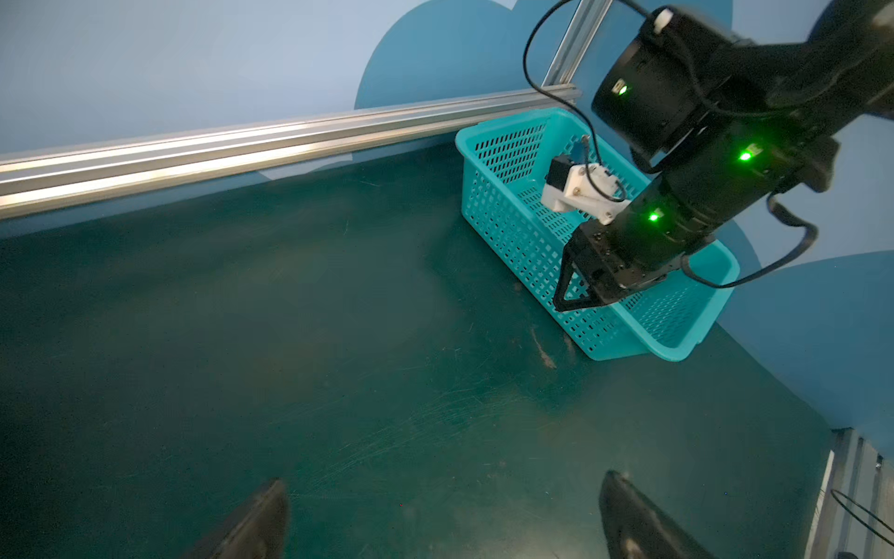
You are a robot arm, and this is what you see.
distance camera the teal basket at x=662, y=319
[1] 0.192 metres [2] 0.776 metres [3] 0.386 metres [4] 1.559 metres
[3]
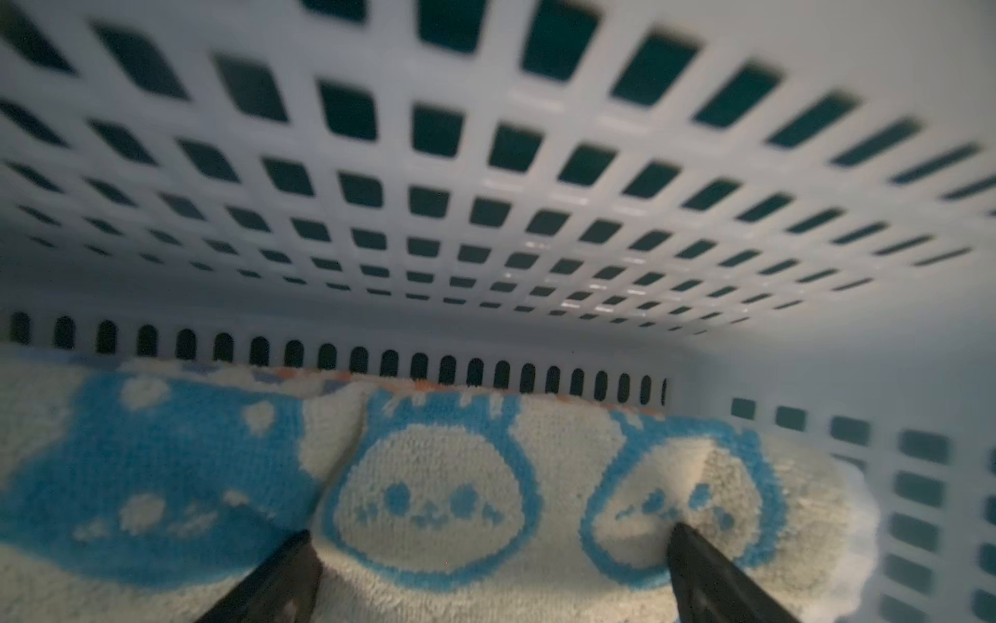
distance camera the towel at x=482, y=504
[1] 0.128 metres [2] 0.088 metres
[2]
